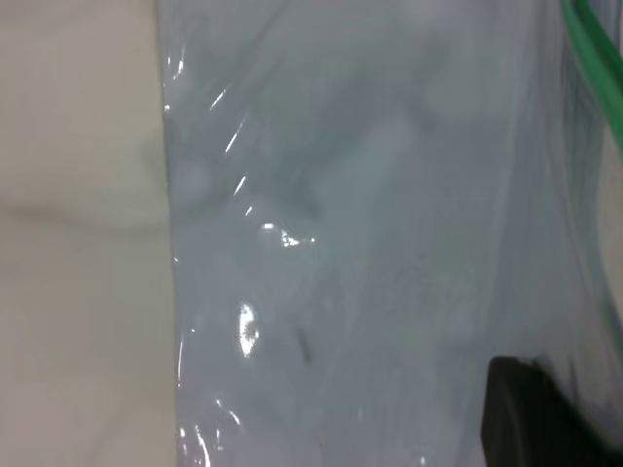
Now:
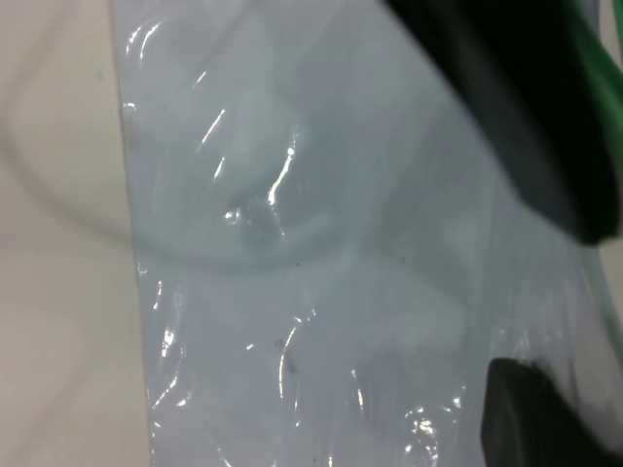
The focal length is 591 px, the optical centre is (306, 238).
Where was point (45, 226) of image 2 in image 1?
[26, 249]
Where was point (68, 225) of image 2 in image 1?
[45, 243]
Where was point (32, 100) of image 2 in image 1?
out of view
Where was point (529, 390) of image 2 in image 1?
on the gripper
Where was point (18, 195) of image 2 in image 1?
out of view
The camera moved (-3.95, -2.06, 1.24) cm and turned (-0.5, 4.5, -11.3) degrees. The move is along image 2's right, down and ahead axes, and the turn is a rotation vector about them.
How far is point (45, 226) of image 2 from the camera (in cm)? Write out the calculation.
In image 1: (26, 249)
Lens distortion: small
With the camera's turn undone = (26, 249) rotated by (0.5, -4.5, 11.3) degrees = (-29, 182)
Shift in x = -29 - 45 = -74 px
Pixels from centre = -29 - 306 = -335 px
Depth = (focal length * move right - pixels from centre * move ahead) / shift = (591 * (-3.95) - (-335) * 1.24) / (-74) = (-2334.45 - (-415.4)) / (-74) = -1919.05 / (-74) = 25.9 cm
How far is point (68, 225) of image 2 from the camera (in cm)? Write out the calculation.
In image 1: (45, 243)
Lens distortion: small
With the camera's turn undone = (45, 243) rotated by (0.5, -4.5, 11.3) degrees = (-8, 180)
Shift in x = -8 - 68 = -76 px
Pixels from centre = -8 - 306 = -314 px
Depth = (focal length * move right - pixels from centre * move ahead) / shift = (591 * (-3.95) - (-314) * 1.24) / (-76) = (-2334.45 - (-389.36)) / (-76) = -1945.09 / (-76) = 25.6 cm
